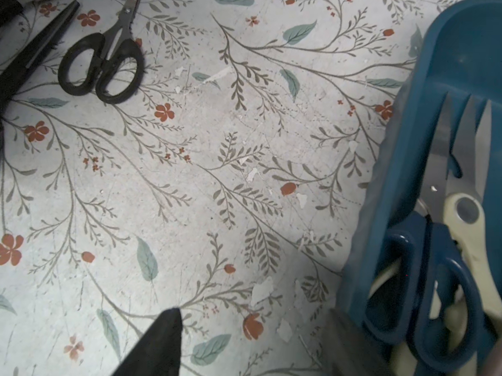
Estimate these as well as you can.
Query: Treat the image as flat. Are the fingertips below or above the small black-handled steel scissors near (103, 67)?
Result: In the image, the fingertips are below the small black-handled steel scissors near (103, 67).
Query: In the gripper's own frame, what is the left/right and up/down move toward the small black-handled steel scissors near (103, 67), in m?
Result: Go 0.116 m to the left and 0.051 m up.
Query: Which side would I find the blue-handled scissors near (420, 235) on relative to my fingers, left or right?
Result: The answer is right.
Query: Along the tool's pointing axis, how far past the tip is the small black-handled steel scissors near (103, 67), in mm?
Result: 157 mm.
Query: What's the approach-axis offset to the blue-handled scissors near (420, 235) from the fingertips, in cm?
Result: That'd be 6.4 cm.
